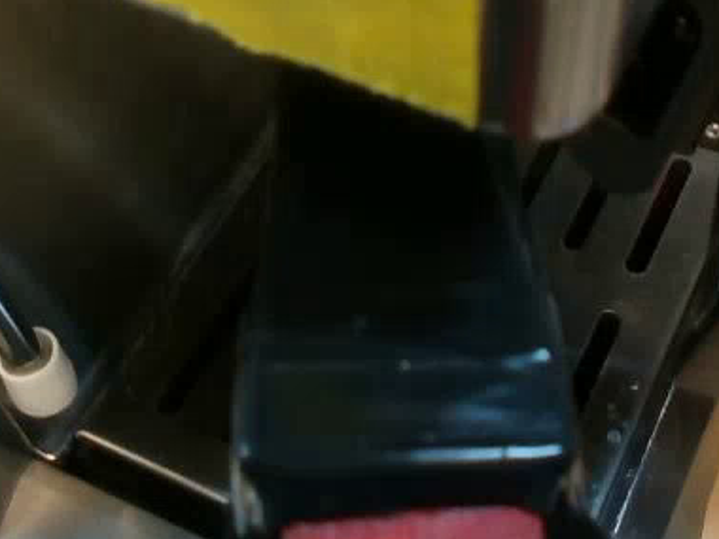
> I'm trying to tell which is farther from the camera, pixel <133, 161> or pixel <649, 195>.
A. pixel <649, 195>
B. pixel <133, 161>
A
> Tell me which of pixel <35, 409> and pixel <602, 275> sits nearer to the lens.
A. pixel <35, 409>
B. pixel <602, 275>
A
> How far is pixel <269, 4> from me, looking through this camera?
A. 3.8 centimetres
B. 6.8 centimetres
B
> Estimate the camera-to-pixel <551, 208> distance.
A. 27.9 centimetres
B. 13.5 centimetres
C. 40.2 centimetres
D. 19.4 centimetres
A
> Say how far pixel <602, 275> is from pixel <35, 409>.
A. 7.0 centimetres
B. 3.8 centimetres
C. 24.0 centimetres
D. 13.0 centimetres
D
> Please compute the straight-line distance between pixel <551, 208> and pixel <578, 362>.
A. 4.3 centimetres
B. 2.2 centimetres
A
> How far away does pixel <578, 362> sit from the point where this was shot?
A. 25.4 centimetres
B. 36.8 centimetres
A
